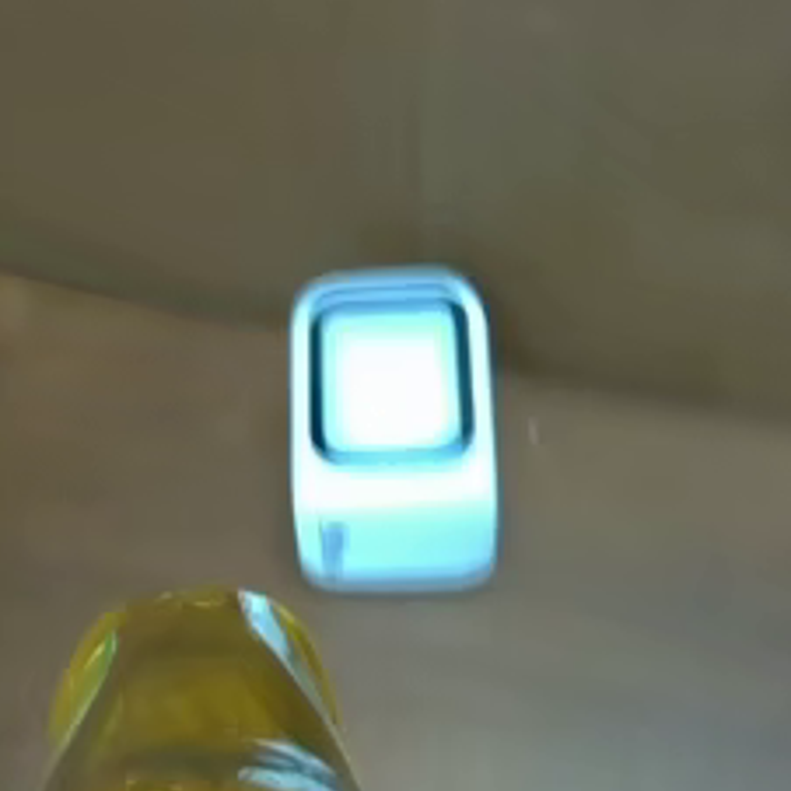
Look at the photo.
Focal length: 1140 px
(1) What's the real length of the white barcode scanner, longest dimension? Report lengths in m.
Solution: 0.146
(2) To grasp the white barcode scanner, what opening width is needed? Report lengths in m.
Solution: 0.087
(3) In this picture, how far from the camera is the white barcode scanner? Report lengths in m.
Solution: 0.489
